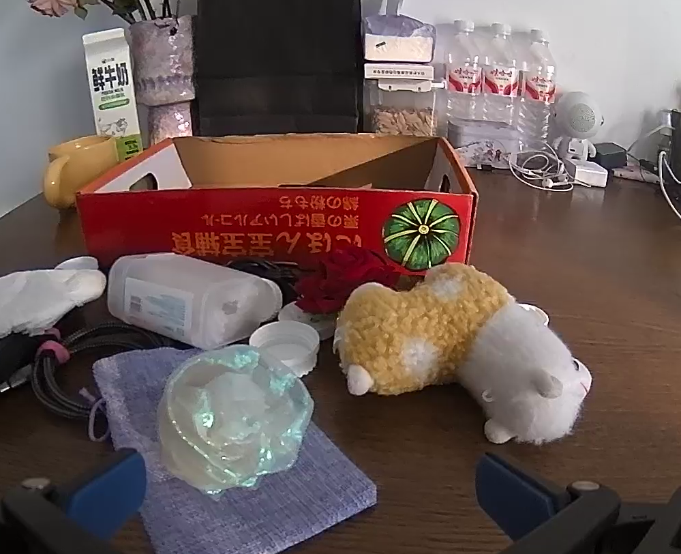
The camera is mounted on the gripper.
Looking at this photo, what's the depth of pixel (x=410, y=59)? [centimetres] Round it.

68 centimetres

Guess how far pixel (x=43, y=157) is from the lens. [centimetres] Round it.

96 centimetres

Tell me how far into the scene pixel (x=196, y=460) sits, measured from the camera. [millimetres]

183 millimetres

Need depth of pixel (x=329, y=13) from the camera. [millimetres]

680 millimetres

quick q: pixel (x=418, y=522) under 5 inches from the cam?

Nope

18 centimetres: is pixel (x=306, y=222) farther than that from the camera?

Yep

